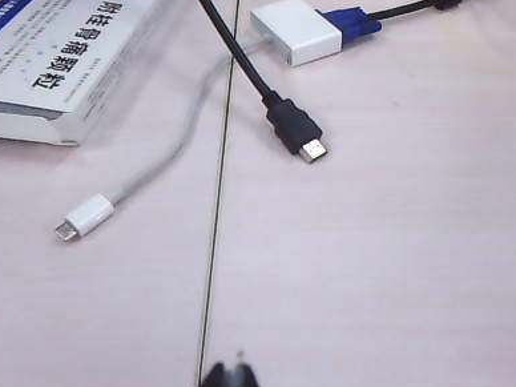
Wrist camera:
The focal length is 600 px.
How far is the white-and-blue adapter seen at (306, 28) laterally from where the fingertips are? 1.7cm right
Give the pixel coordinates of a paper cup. no paper cup visible
